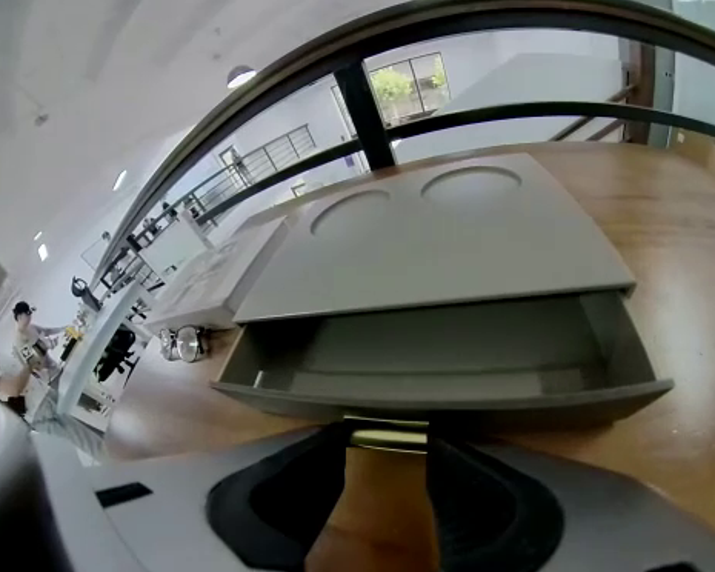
How far apart are point <263, 234> and point <297, 306> in real space, point to point? Answer in a sentence. The distance is about 8.5 in.
Pick the farther one: point <297, 306> or point <223, 406>. Answer in a sentence. I'd go with point <223, 406>.
quick q: point <263, 234> farther from cam than point <222, 248>? Reply YES or NO. NO.
How far is point <448, 276> from me, looking through this camera? Tell me briefly. 4.4 in.
Depth estimate for point <535, 265>, please. Answer in a sentence. Point <535, 265> sits about 3.6 in away.
How far does the camera sit from point <216, 295>? Tell me briefly. About 9.7 in from the camera.
What's the length of the vector from point <222, 248> to point <448, 276>? Answer in a sentence. I'd say 15.4 in.
need distance point <535, 265> to point <216, 295>
Answer in a sentence. They're about 11.4 in apart.
